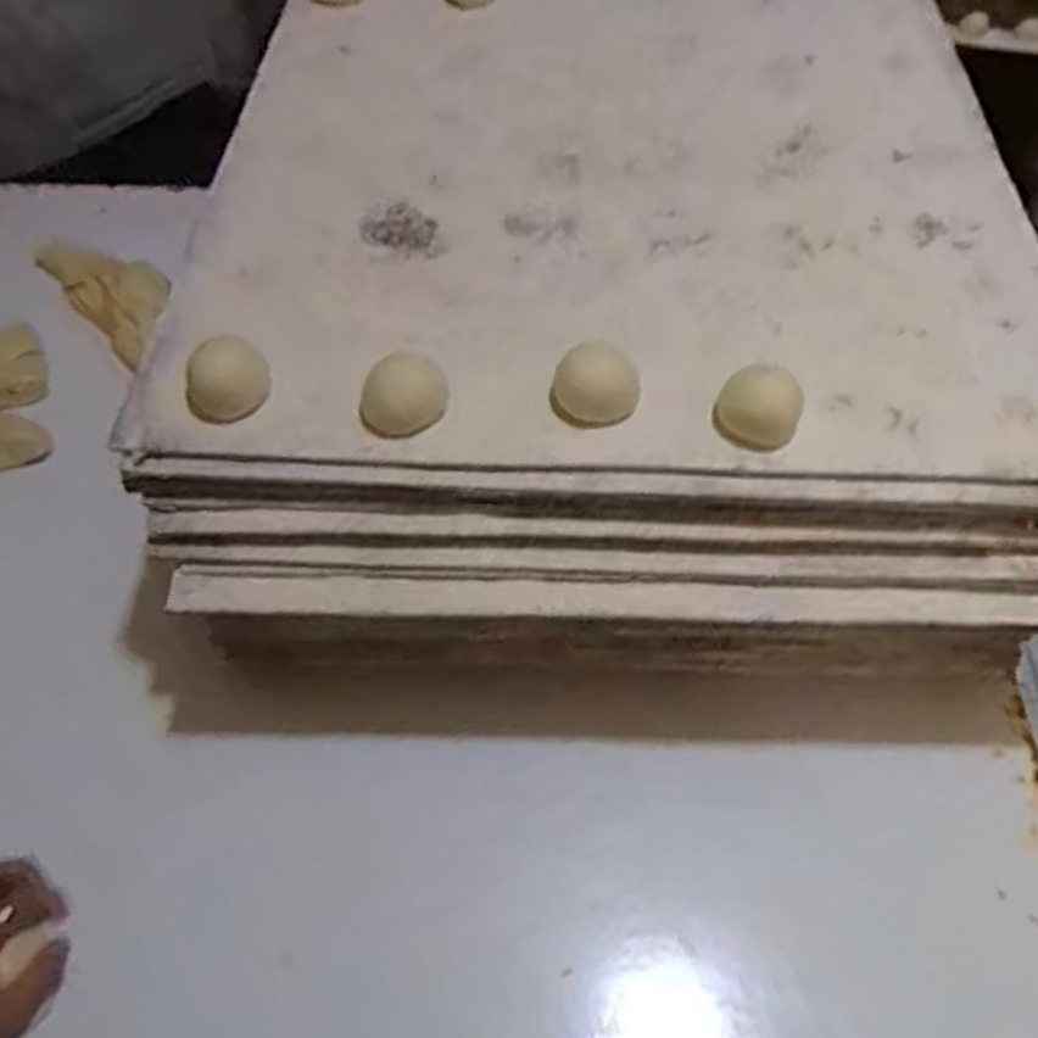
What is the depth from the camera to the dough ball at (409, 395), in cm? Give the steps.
Opposite edges: (360, 394), (448, 394)
Real size parallel to the image plane ≈ 5.1 cm
Apparent size = 448 − 360 = 88 px
Focal length ≈ 920 px
Distance = focal length × real size / apparent size = 920 × 5.1 / 88 = 53.3 cm
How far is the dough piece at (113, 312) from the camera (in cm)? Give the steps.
Opposite edges: (39, 249), (140, 364)
Real size parallel to the image plane ≈ 15.5 cm
Apparent size = √((140 − 39)² + (364 − 249)²) = 153 px
Distance = focal length × real size / apparent size = 920 × 15.5 / 153 = 93.2 cm
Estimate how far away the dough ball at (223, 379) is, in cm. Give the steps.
Opposite edges: (228, 334), (228, 423)
Real size parallel to the image plane ≈ 5.2 cm
Apparent size = 423 − 334 = 89 px
Distance = focal length × real size / apparent size = 920 × 5.2 / 89 = 53.8 cm
